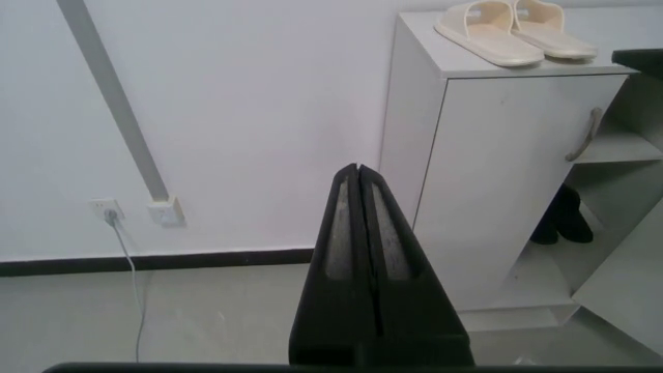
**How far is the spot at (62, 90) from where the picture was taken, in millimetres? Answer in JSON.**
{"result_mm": 515}

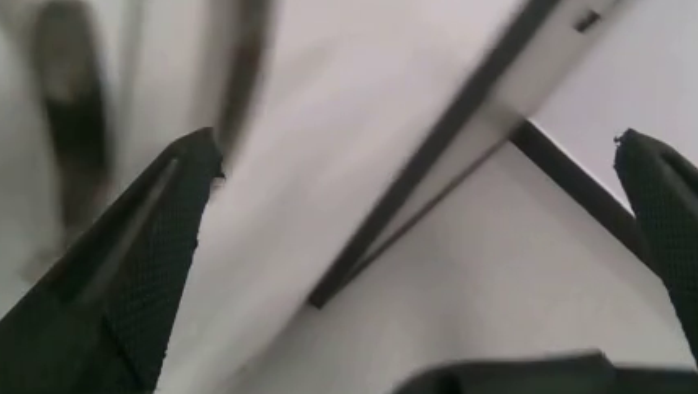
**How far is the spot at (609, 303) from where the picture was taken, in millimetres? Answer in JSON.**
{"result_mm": 973}

